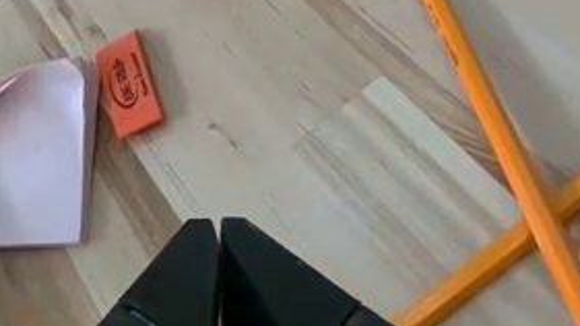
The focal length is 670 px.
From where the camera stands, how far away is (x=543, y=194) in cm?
20.5

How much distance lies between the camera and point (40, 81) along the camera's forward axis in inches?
10.31

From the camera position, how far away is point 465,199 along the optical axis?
22.1 centimetres

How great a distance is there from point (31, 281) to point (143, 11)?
124 mm

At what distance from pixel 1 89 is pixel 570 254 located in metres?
0.21

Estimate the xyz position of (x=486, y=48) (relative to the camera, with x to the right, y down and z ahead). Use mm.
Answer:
(64, -39, 237)

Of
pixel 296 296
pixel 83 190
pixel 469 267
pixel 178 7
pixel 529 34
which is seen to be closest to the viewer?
pixel 296 296

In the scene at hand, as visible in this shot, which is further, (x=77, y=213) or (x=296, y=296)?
(x=77, y=213)

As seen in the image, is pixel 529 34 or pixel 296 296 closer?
pixel 296 296

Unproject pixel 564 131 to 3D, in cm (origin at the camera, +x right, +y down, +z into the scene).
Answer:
(8.2, -1.0, 22.1)

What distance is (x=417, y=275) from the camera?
217mm

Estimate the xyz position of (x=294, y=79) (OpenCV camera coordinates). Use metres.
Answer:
(0.001, -0.031, 0.253)

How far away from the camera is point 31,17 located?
0.30m

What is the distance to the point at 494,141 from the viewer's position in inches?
8.45

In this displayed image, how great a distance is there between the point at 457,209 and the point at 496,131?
27 millimetres

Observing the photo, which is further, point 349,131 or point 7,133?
point 7,133

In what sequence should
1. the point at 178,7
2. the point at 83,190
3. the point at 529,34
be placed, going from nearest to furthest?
the point at 529,34
the point at 83,190
the point at 178,7

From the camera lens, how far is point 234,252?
0.297 ft

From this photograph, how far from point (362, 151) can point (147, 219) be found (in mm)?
82

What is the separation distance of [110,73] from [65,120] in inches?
1.10

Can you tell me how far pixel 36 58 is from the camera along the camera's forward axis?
293 millimetres

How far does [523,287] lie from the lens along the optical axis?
20.8 cm
